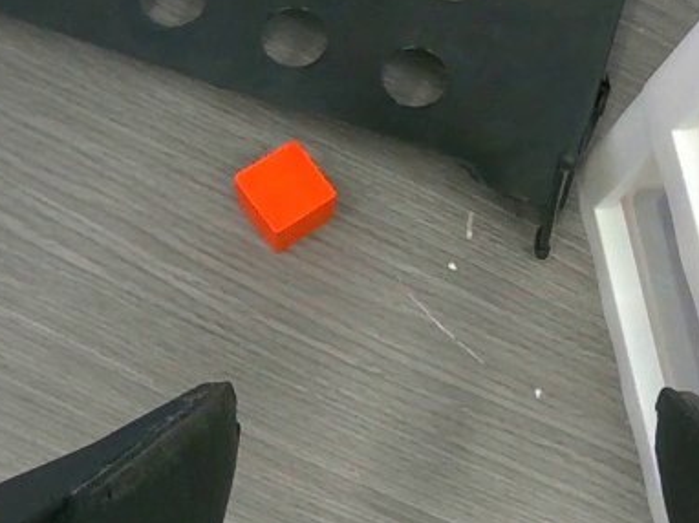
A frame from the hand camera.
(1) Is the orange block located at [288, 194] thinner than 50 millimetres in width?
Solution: yes
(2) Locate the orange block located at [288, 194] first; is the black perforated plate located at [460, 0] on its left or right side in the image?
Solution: right
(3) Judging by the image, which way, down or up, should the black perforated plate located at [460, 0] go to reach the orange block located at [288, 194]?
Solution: down
